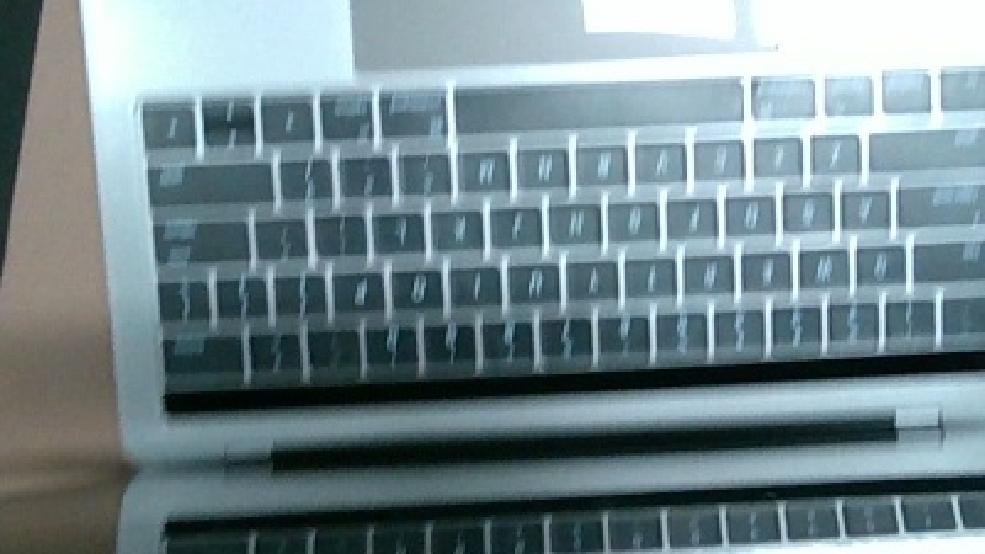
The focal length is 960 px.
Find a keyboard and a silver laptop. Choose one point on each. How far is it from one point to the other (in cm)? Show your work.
Keyboard: at (385, 240), depth ≈ 30.7 cm
Silver laptop: at (582, 116), depth ≈ 30.5 cm
Difference across the image ≈ 7.4 cm
Depth difference = 30.7 − 30.5 = 0.2 cm
Total distance = √(difference across the image² + depth difference²) = √(7.4² + 0.2²) = 7.4 cm
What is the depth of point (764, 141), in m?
0.307
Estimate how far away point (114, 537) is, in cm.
30.9
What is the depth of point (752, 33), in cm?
30.4
